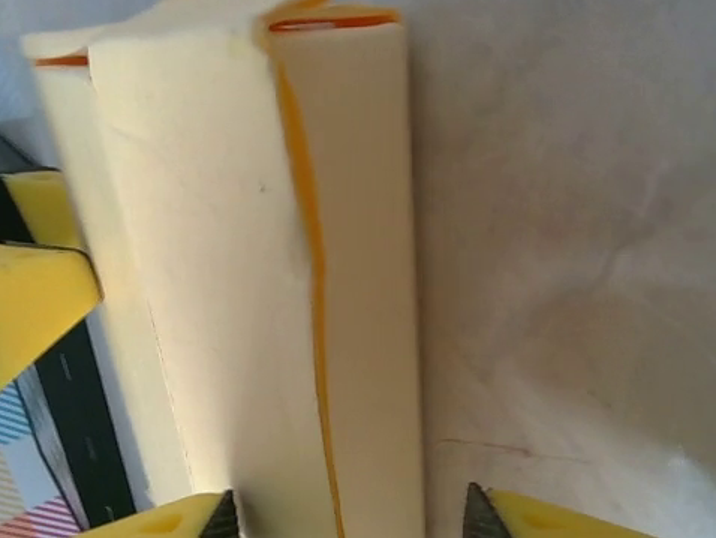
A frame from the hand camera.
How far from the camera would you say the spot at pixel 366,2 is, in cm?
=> 11.3cm.
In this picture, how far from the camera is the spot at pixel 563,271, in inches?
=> 3.8in.
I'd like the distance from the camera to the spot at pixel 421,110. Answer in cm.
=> 11.0cm.
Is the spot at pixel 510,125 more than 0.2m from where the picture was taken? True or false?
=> False.
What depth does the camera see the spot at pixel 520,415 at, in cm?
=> 11.4cm.
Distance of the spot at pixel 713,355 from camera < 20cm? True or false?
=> True.
